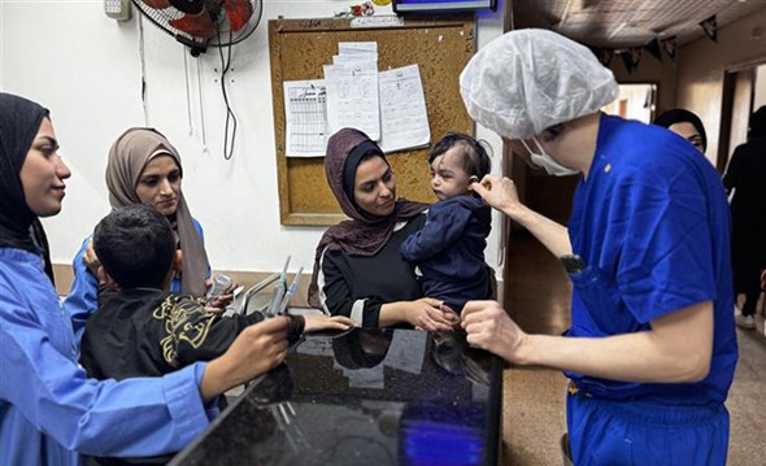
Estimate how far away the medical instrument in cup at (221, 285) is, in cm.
164.3
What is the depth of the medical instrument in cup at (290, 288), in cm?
105.0
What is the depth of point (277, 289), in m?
1.044
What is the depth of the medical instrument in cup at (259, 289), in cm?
111.3
